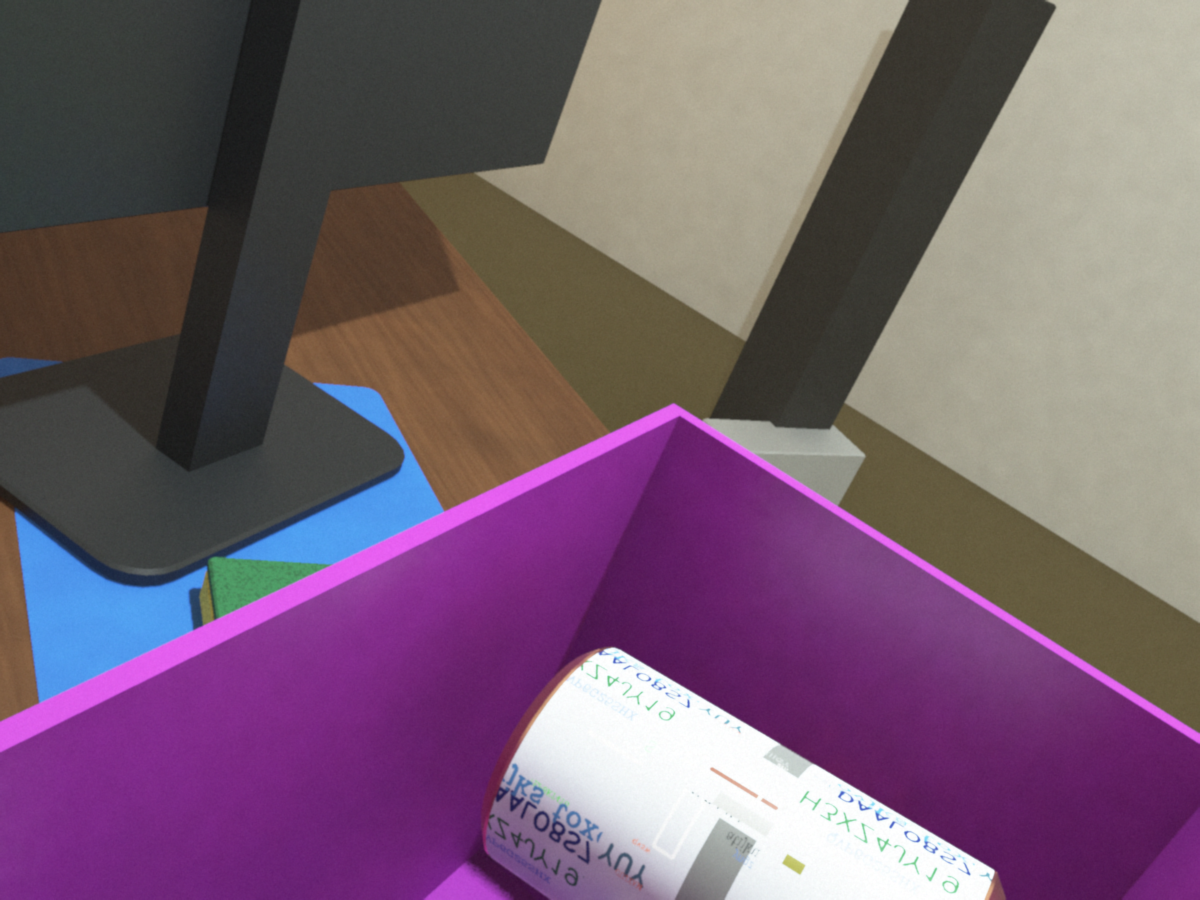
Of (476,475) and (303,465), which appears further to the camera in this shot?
(476,475)

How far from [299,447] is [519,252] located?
313.8 cm

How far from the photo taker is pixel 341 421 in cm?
71.3

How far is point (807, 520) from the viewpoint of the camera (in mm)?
370

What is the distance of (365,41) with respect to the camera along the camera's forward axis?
551 millimetres

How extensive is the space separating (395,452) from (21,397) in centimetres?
20.5

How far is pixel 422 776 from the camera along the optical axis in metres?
0.368

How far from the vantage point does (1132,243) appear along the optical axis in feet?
10.242

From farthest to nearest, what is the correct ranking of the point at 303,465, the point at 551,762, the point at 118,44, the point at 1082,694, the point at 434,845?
1. the point at 303,465
2. the point at 118,44
3. the point at 434,845
4. the point at 1082,694
5. the point at 551,762

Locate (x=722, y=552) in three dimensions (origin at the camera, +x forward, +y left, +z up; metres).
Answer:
(0.389, -0.041, -0.034)

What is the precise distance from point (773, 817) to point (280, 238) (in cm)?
40.6

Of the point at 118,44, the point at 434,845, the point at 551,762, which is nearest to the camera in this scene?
the point at 551,762

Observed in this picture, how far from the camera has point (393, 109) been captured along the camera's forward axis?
644 mm

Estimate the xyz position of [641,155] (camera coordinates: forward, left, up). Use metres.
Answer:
(3.876, -0.138, 0.979)

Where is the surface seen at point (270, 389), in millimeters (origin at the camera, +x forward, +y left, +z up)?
(639, 181, 33)

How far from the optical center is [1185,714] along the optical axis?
276.0cm

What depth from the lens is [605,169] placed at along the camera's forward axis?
3963 millimetres

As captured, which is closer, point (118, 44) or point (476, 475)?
point (118, 44)

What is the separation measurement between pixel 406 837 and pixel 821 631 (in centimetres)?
15.4

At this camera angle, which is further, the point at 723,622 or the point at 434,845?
the point at 434,845

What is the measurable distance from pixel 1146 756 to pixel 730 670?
13.0cm

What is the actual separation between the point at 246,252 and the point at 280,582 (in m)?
0.159

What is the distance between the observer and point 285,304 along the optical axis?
609 millimetres
